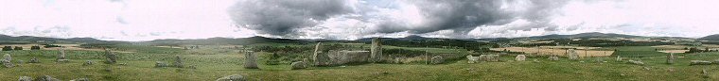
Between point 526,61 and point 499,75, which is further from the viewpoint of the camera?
point 526,61

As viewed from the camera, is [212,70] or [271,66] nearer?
[212,70]

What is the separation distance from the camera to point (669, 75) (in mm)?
36219

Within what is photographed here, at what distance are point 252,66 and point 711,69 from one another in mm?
32216

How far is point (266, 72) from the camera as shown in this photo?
38062 mm

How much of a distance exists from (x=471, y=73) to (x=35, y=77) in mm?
25060

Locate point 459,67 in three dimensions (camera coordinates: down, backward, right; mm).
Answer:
(1916, -40594, 7092)

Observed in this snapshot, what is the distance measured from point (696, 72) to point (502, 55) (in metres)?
25.8

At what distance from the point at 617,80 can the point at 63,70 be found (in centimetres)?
3322

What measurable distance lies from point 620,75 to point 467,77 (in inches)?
383

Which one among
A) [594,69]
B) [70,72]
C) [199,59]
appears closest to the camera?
[70,72]

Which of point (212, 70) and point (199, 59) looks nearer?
point (212, 70)

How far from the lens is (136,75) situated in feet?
109

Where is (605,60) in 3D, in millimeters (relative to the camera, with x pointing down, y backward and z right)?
(1770, -49719, 21366)

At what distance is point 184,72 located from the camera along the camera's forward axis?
1422 inches

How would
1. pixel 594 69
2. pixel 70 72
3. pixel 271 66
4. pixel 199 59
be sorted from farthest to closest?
1. pixel 199 59
2. pixel 271 66
3. pixel 594 69
4. pixel 70 72

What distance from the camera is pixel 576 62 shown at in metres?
45.2

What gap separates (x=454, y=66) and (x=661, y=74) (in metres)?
13.4

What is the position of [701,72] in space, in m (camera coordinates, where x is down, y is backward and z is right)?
(2.08, -37.47, 22.43)

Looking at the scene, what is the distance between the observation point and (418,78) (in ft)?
116

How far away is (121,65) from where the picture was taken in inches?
1634

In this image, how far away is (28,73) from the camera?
107ft

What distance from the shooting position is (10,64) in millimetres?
36688
